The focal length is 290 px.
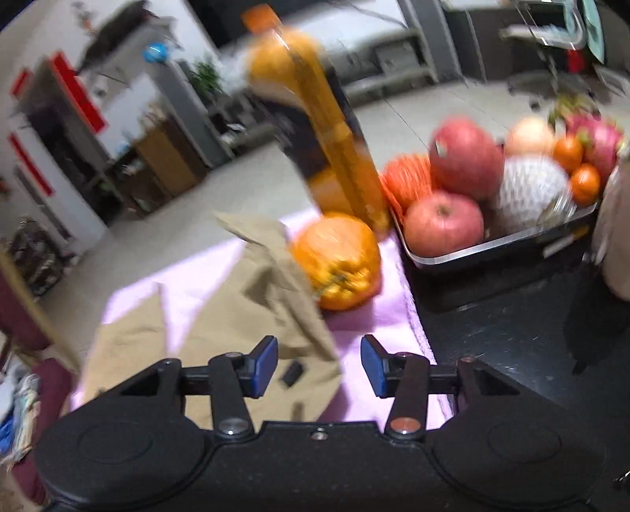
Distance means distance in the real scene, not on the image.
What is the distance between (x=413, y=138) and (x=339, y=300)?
1331 mm

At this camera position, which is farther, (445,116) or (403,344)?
(445,116)

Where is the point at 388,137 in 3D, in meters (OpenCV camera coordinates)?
(0.355, -0.706, 1.386)

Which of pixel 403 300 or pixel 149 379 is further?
pixel 403 300

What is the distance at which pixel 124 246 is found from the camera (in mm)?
2118

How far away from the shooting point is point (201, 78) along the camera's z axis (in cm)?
168.7

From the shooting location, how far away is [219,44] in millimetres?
1572

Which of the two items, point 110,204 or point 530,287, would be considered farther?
point 110,204

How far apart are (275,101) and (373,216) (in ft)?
0.515

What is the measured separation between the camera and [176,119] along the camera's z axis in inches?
71.30

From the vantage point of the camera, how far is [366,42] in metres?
1.524

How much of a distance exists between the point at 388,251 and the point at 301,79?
20.2cm

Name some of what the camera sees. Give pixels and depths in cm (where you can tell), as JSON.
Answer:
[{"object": "black table", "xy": [512, 335], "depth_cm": 22.2}, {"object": "loose orange", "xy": [339, 260], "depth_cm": 24.1}, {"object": "trousers", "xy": [252, 315]}]

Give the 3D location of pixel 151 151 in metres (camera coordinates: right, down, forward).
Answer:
(-1.277, -0.912, 1.810)

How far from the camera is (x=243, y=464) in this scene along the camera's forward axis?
46mm

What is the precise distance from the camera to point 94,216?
2820mm

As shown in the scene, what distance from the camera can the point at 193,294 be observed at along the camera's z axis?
0.465 meters

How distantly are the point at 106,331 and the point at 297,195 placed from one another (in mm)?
1039
